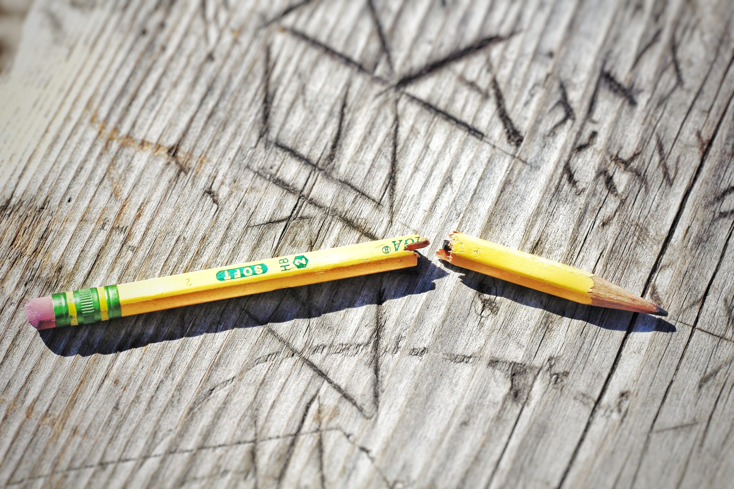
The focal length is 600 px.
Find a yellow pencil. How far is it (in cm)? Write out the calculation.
Pixel: (222, 281)
Opposite edges: (25, 314), (428, 243)
Size in the image = sqrt((428 - 25)**2 + (314 - 243)**2) = 409 px
Real size ~ 9.8 cm
Distance from the camera = focal length * real size / size in the image = 600 * 9.8 / 409 = 14.4 cm
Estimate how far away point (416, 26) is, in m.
0.17
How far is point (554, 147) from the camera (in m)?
0.16
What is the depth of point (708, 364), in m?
0.14
